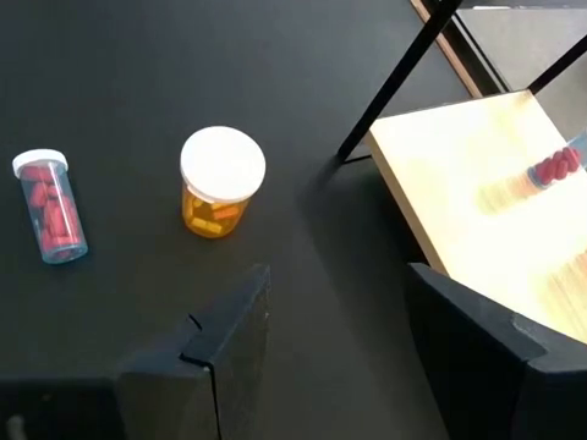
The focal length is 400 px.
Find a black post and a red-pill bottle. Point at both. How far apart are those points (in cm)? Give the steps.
Black post: pixel (369, 114), depth ≈ 27.5 cm
Red-pill bottle: pixel (38, 164), depth ≈ 22.3 cm
Offset in the image plane ≈ 19.9 cm
Depth offset = 27.5 - 22.3 = 5.2 cm
Straight-line distance = √(offset in the image plane² + depth offset²) = √(19.9² + 5.2²) = 20.6 cm
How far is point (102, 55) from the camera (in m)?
0.292
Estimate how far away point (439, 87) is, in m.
0.405
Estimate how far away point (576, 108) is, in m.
1.894
